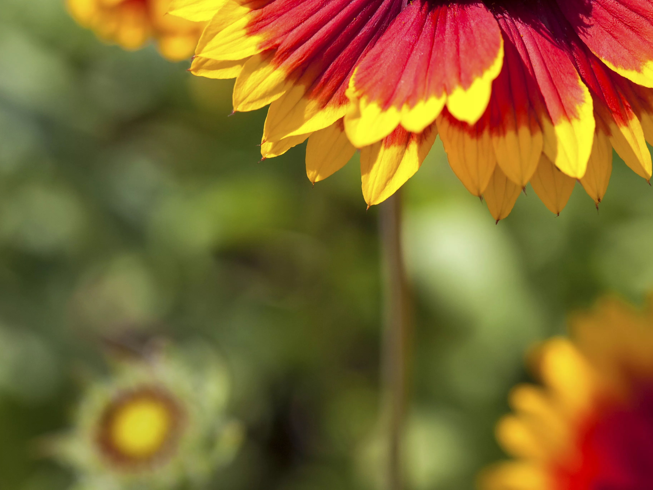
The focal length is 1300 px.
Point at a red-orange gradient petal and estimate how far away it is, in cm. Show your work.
Pixel: (425, 71)
Endpoints: (348, 126), (495, 19)
Size in the image = sqrt((495 - 348)**2 + (126 - 19)**2) = 182 px
Real size ~ 2.0 cm
Depth = focal length * real size / size in the image = 1300 * 2.0 / 182 = 14.3 cm
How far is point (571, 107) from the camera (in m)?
0.145
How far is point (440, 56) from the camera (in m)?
0.146
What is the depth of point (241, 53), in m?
0.144
